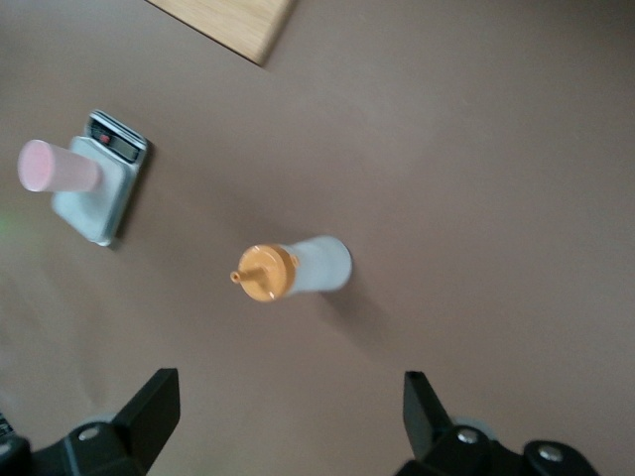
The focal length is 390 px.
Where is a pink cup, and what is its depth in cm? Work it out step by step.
Pixel: (50, 168)
Opposite edges: (59, 148), (59, 190)
Size in the image = 190 - 148 = 42 px
Actual size ≈ 6.3 cm
Distance = focal length * actual size / size in the image = 390 * 6.3 / 42 = 58.5 cm
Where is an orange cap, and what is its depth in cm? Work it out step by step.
Pixel: (265, 275)
Opposite edges: (250, 296), (282, 248)
Size in the image = sqrt((282 - 250)^2 + (296 - 248)^2) = 58 px
Actual size ≈ 5.6 cm
Distance = focal length * actual size / size in the image = 390 * 5.6 / 58 = 37.7 cm
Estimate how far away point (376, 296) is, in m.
0.480
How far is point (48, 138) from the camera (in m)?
0.744
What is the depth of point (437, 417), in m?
0.115
